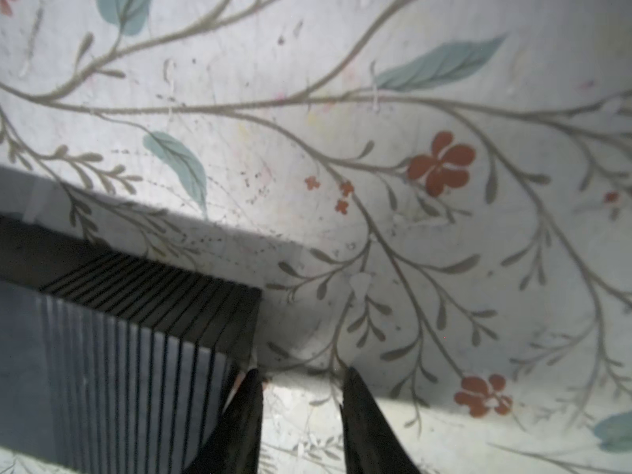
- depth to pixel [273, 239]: 0.08m
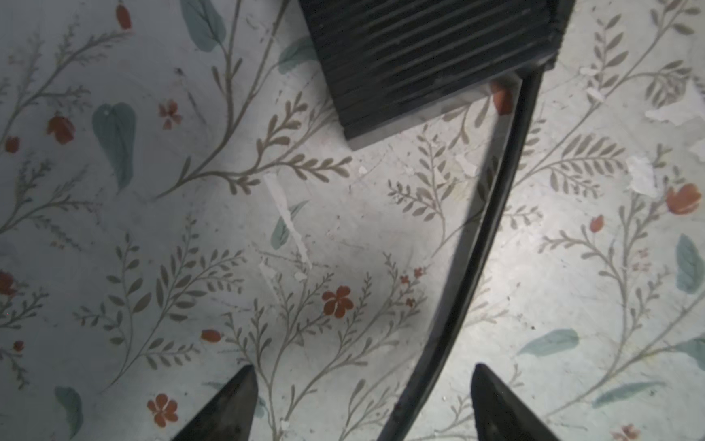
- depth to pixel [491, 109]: 0.10m
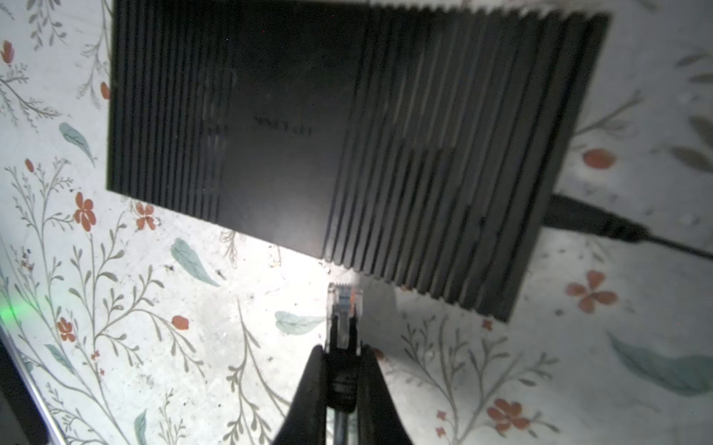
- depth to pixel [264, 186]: 0.09m
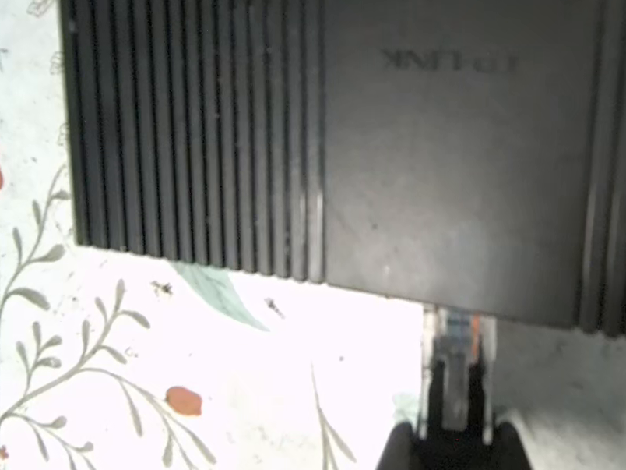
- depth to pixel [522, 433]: 0.10m
